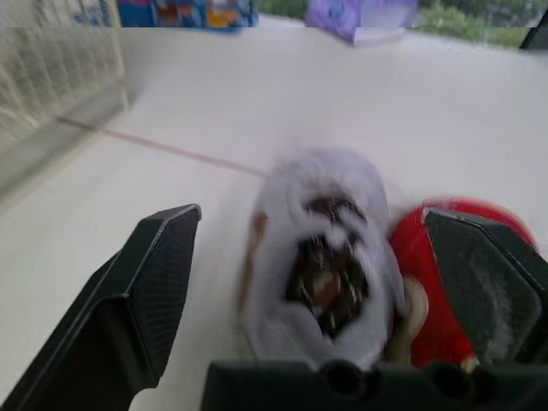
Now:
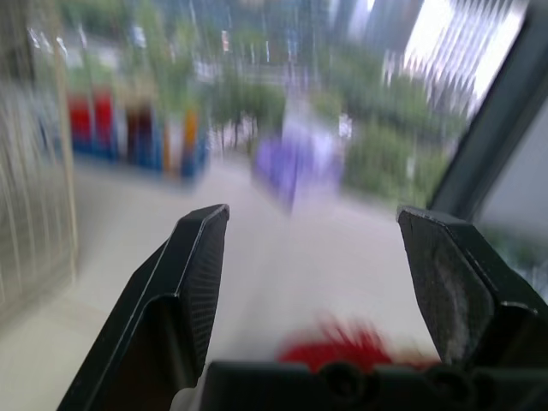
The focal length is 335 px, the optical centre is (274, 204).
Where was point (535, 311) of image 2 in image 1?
on the gripper
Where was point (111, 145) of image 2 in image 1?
[147, 0]
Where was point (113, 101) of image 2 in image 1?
out of view
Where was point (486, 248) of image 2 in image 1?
on the gripper
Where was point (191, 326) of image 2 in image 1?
on the gripper
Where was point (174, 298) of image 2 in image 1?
on the gripper
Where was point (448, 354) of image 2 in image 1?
on the gripper
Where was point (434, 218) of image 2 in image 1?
on the gripper
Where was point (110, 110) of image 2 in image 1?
out of view
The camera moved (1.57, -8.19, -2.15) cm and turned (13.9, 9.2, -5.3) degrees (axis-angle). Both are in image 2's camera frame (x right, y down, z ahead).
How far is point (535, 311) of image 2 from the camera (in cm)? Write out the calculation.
Same point in image 1: it moves with the camera, so can't triangulate
Estimated depth ≈ 5.6 cm
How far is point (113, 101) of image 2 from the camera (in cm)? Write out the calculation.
Same point in image 1: out of view, so can't triangulate
Estimated depth ≈ 42.2 cm
